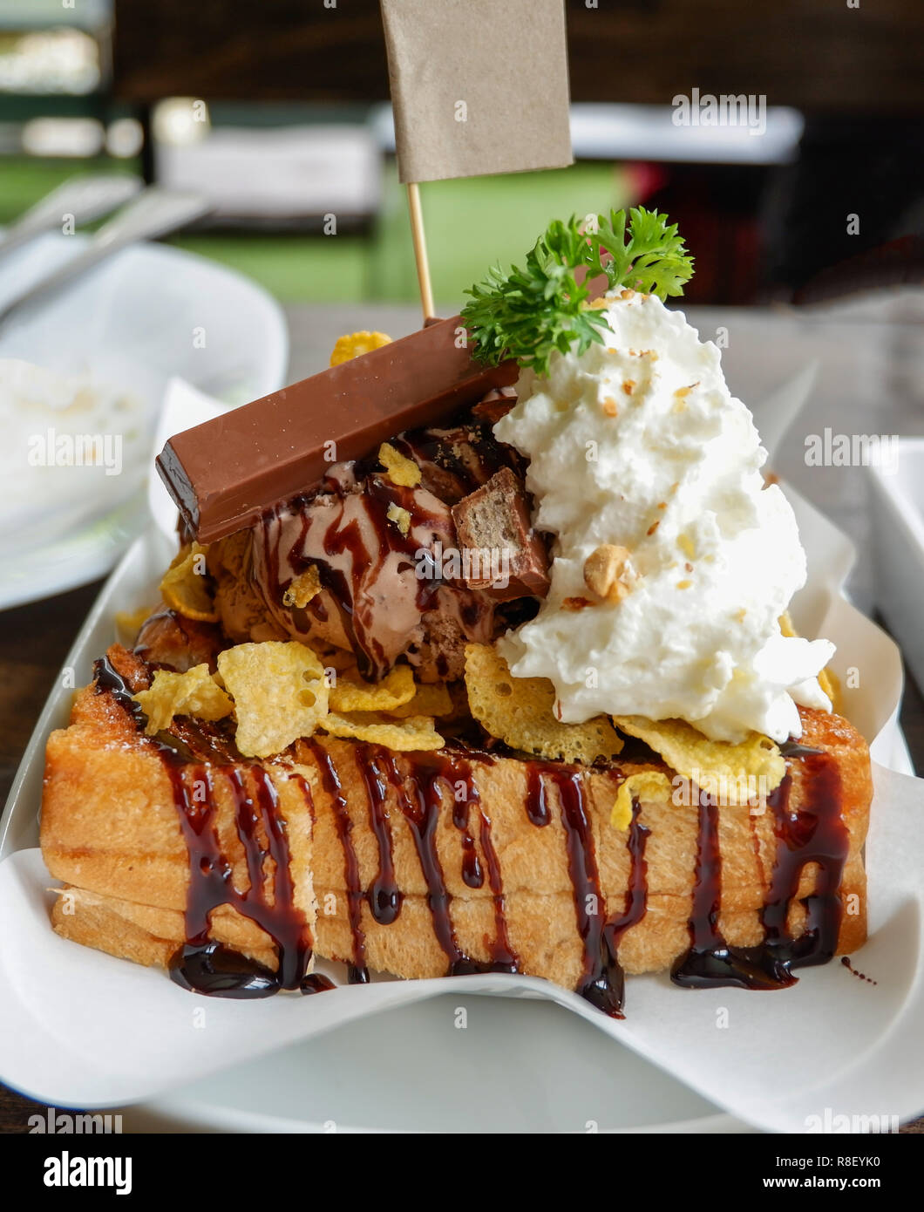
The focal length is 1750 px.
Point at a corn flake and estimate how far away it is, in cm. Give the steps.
Pixel: (711, 758)
Edge pixels: (613, 721), (780, 782)
Apparent size = sqrt((780 - 613)**2 + (782 - 721)**2) = 178 px
Real size ~ 2.7 cm
Distance from the camera = focal length * real size / apparent size = 1750 * 2.7 / 178 = 26.5 cm
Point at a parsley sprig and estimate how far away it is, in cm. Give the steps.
Pixel: (559, 294)
Edge pixels: (473, 337), (675, 230)
Apparent size = sqrt((675 - 473)**2 + (337 - 230)**2) = 229 px
Real size ~ 3.5 cm
Distance from the camera = focal length * real size / apparent size = 1750 * 3.5 / 229 = 26.7 cm
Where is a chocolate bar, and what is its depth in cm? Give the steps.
Pixel: (320, 428)
Edge pixels: (171, 493), (512, 363)
Apparent size = sqrt((512 - 171)**2 + (493 - 363)**2) = 365 px
Real size ~ 5.8 cm
Distance from the camera = focal length * real size / apparent size = 1750 * 5.8 / 365 = 27.8 cm
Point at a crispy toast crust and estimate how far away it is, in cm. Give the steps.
Pixel: (453, 844)
Edge pixels: (41, 838), (859, 868)
Apparent size = sqrt((859 - 41)**2 + (868 - 838)**2) = 819 px
Real size ~ 12.7 cm
Distance from the camera = focal length * real size / apparent size = 1750 * 12.7 / 819 = 27.1 cm
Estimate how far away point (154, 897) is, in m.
0.271
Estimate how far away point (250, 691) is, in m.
0.273
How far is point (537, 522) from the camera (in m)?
0.271
